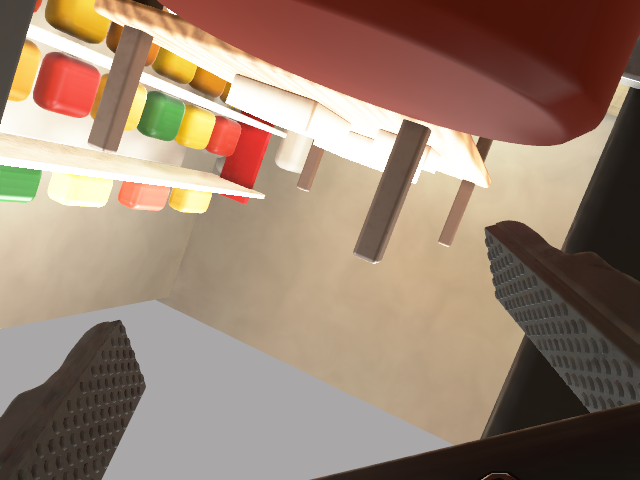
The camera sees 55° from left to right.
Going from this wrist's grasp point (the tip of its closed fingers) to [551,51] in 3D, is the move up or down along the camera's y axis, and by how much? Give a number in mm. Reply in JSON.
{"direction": "up", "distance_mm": 49}

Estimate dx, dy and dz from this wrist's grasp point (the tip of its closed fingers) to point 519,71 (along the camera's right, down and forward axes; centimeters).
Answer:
(3.4, -4.7, -9.0)

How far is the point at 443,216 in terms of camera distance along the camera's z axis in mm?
4360

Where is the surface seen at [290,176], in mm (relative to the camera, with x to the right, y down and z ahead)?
(-227, -489, 4710)

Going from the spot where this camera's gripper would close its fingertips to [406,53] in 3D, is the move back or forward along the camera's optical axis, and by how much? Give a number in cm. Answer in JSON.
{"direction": "back", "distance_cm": 8.6}

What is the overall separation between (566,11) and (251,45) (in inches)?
3.30

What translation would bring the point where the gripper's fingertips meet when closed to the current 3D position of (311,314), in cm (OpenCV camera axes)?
(-6.2, 54.9, 448.8)

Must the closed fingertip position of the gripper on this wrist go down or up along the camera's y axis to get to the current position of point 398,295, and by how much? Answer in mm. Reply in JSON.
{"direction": "down", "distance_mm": 385}

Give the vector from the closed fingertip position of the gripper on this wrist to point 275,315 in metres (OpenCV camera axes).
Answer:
(-0.344, 0.568, 4.578)

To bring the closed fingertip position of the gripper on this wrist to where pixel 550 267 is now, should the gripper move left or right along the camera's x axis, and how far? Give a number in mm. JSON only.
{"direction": "right", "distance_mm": 55}

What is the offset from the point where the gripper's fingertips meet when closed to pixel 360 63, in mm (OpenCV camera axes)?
(11, -56, -62)

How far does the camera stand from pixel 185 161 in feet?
14.46

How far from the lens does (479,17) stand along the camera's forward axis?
87 mm

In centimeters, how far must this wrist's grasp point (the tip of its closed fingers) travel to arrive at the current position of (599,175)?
23.2

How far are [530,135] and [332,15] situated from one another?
0.06 meters

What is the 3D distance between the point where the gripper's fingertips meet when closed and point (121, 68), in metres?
1.36

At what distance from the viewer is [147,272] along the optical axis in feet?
14.79

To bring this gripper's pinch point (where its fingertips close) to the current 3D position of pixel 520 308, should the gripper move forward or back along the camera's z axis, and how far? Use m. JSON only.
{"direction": "back", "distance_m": 0.024}

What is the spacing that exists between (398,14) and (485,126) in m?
0.06

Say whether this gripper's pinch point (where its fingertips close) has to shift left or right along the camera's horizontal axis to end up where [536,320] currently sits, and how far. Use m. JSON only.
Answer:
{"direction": "right", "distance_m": 0.055}
